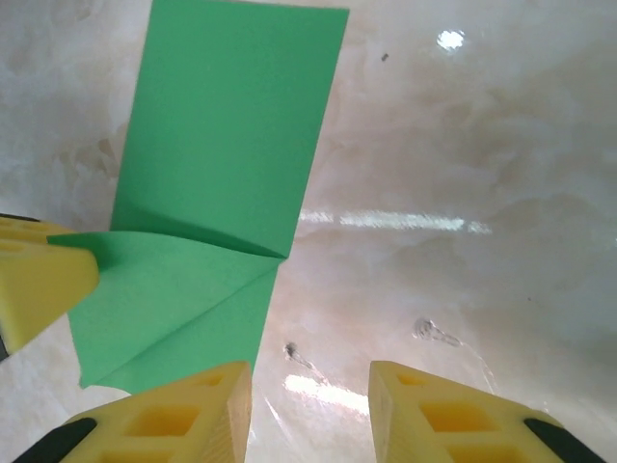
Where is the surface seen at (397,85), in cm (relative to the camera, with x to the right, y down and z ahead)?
(2.9, -4.9, 12.2)

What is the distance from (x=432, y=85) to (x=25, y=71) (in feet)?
0.783

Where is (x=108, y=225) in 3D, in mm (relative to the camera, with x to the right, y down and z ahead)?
(-104, -5, 196)

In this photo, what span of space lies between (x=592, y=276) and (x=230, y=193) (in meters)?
0.125

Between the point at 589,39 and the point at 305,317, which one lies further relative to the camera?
the point at 305,317

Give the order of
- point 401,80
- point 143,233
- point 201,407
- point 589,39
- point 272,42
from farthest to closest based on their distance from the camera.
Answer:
1. point 143,233
2. point 272,42
3. point 401,80
4. point 589,39
5. point 201,407

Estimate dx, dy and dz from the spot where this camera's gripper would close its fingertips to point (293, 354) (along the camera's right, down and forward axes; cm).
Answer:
(-0.7, 1.1, 5.4)

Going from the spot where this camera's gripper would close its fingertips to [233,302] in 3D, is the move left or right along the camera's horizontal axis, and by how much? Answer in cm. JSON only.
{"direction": "left", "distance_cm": 3.2}

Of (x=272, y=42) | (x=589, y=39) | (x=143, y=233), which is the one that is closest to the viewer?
(x=589, y=39)

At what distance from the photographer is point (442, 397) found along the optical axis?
0.232ft

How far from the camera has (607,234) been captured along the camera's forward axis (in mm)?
99

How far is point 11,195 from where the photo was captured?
0.241m

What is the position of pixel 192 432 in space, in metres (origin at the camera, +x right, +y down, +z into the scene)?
(-0.019, 0.032, 0.060)

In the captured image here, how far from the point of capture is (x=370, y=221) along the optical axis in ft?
0.424

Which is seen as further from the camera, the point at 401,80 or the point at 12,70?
the point at 12,70

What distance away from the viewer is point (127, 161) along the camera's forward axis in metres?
0.186

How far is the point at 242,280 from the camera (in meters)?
0.156

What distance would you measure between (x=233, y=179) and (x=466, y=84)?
0.301 ft

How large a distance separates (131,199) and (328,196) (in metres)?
0.107

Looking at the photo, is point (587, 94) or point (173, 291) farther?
point (173, 291)

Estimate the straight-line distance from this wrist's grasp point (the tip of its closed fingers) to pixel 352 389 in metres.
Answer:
0.050

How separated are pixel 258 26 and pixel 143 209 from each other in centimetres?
9.9

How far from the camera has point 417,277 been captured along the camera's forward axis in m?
0.123

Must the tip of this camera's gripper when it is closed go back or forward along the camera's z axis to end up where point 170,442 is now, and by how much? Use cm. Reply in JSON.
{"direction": "back", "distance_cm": 3.5}

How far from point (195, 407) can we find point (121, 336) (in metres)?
0.137

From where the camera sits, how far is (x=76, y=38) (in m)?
0.199

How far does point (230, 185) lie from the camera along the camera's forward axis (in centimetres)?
15.6
